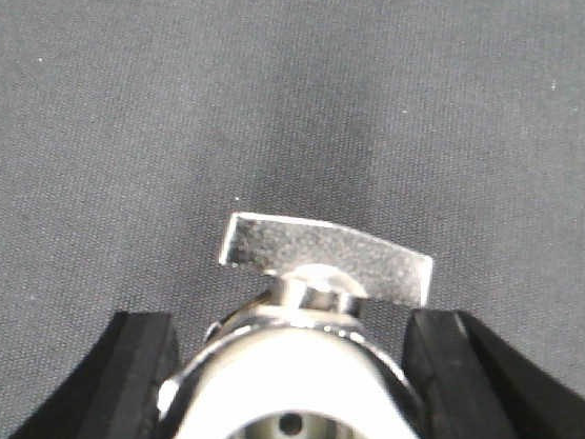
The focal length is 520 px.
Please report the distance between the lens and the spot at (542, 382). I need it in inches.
3.5 inches

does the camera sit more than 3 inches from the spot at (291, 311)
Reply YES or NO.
YES

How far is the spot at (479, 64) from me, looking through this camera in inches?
11.0 inches

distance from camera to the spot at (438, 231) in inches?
10.3 inches

